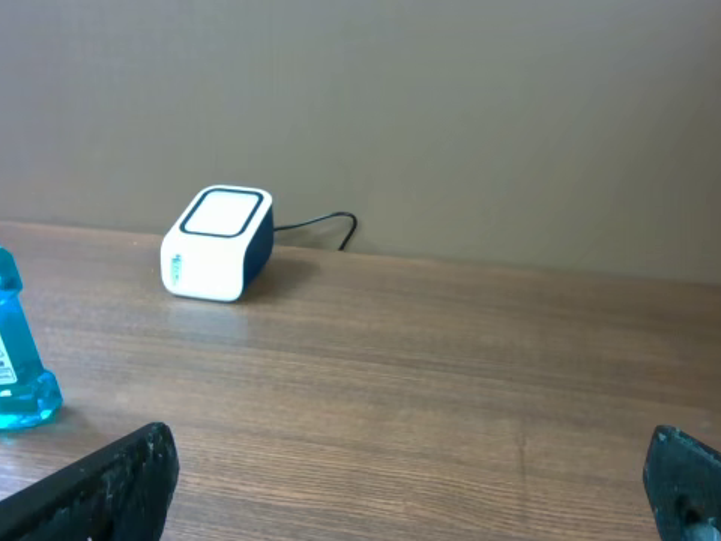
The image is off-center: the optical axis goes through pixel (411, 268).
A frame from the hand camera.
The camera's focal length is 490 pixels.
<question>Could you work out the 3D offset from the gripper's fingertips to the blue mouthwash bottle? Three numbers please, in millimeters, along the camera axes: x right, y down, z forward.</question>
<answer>(-274, 50, 227)</answer>
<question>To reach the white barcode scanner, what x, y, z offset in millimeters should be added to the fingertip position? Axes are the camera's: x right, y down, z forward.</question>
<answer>(-197, -61, 399)</answer>
